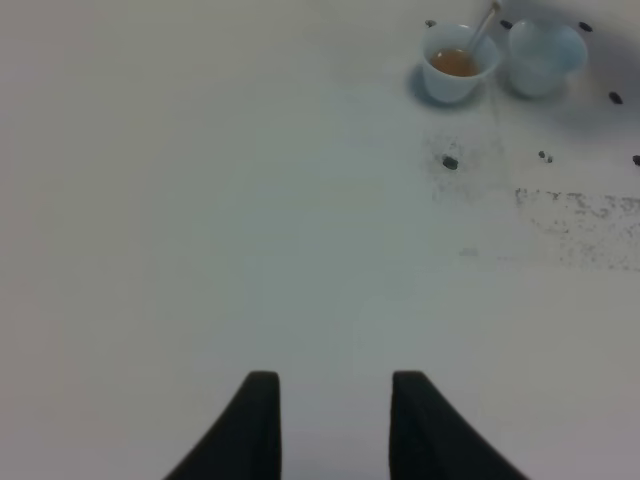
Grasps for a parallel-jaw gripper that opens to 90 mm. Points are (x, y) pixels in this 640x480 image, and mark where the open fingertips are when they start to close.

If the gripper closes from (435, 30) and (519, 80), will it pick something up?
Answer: No

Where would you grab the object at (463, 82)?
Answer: [[399, 64], [499, 95]]

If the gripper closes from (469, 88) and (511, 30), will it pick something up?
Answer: No

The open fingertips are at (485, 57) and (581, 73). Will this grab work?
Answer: Yes

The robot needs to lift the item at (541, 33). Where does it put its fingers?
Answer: [[485, 52], [584, 93]]

